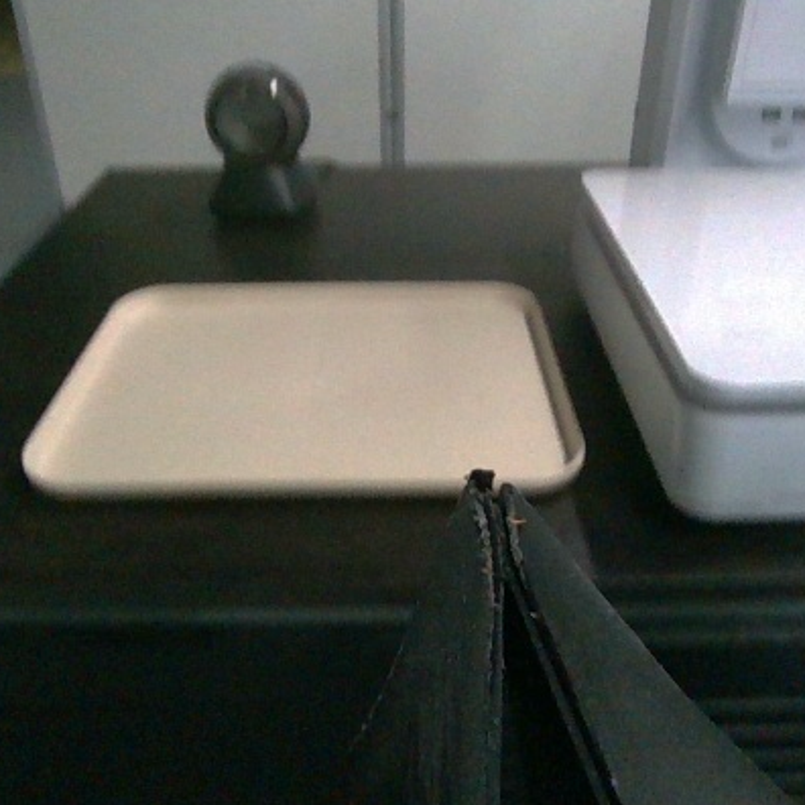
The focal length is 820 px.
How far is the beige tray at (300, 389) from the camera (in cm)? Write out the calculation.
True size ≈ 29.8 cm
Edges: (59, 391), (563, 388)
Size in pixels = √((563 - 59)² + (391 - 388)²) = 504 px
Depth = focal length · true size / size in pixels = 820 · 29.8 / 504 = 48.5 cm
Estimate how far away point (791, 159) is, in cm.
64.9
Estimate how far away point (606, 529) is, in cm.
39.5
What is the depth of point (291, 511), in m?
0.41
